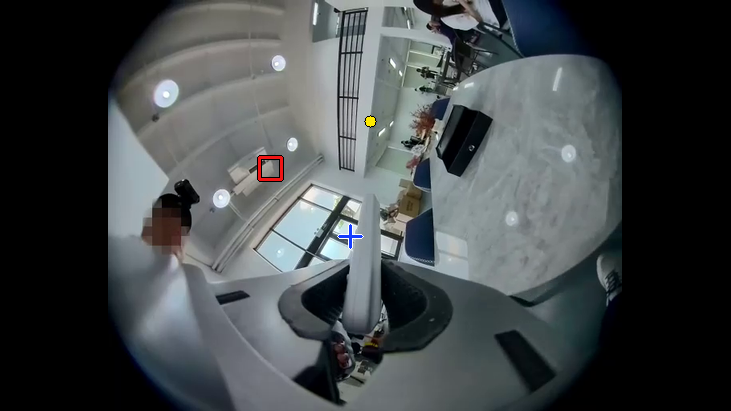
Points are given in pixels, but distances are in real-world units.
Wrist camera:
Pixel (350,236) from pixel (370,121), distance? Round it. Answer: 13 feet
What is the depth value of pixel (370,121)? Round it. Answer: 12 feet
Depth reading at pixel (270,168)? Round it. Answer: 12 feet
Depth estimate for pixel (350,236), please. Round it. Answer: 13 feet
